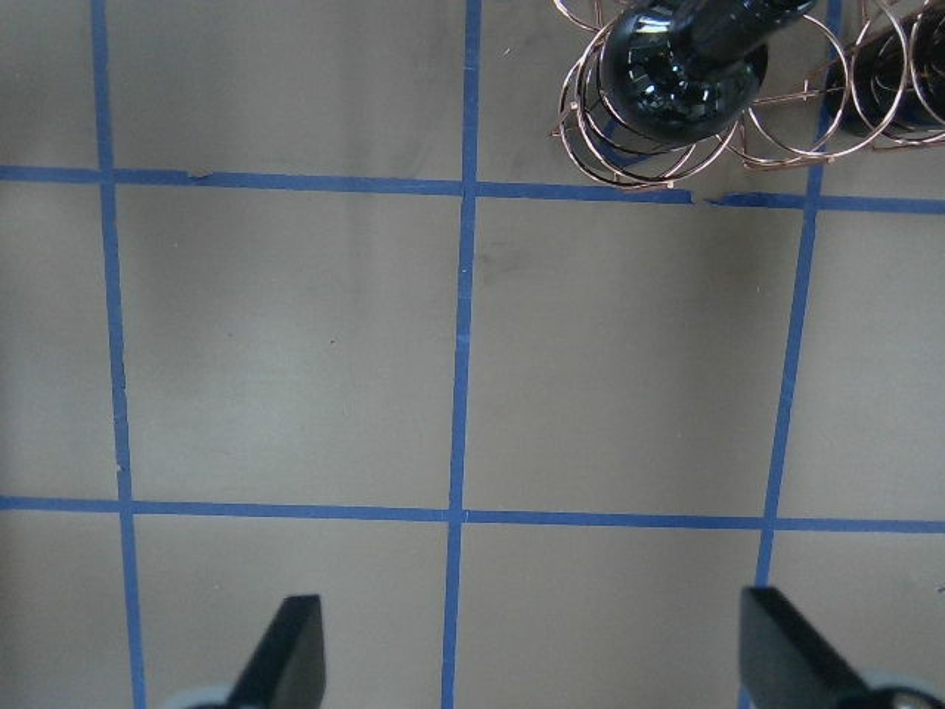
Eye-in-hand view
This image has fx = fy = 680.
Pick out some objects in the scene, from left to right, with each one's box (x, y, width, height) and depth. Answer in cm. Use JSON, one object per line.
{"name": "dark glass wine bottle", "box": [598, 0, 219, 155], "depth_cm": 28.6}
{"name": "dark glass wine bottle", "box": [825, 1, 120, 135], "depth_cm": 38.5}

